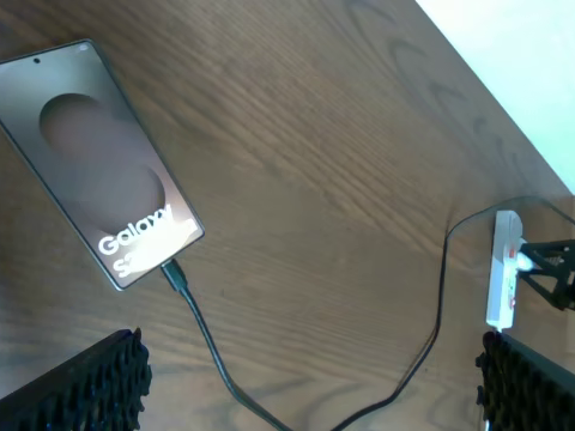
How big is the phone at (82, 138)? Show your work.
Real size ~ 16.3 cm
Edge pixels: (28, 56), (164, 262)
Size in pixels = sqrt((164 - 28)**2 + (262 - 56)**2) = 247 px
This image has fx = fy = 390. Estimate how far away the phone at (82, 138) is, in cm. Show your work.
Depth = focal length * real size / size in pixels = 390 * 16.3 / 247 = 25.7 cm
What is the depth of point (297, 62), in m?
0.410
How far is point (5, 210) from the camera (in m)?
0.239
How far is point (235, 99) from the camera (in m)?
0.357
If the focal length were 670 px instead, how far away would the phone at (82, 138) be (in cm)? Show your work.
Depth = focal length * real size / size in pixels = 670 * 16.3 / 247 = 44.2 cm
